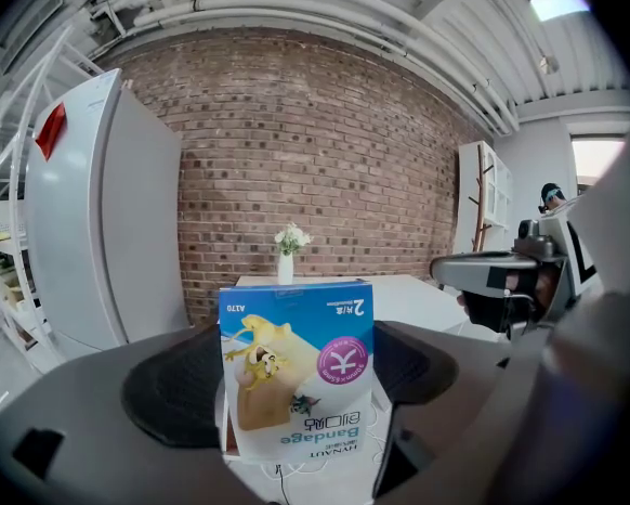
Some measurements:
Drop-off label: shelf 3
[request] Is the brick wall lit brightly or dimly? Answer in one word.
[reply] Brightly
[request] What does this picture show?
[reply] A wide-angle view from a gripper shows an upside-down bandage box held in front of a white table with a vase of white flowers, with a brick wall behind and a tall white refrigerator-like cabinet on the left.
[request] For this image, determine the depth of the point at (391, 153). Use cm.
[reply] 97.9
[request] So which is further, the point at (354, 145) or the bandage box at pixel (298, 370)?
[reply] point at (354, 145)
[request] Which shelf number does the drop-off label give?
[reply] The label gives shelf number 3.
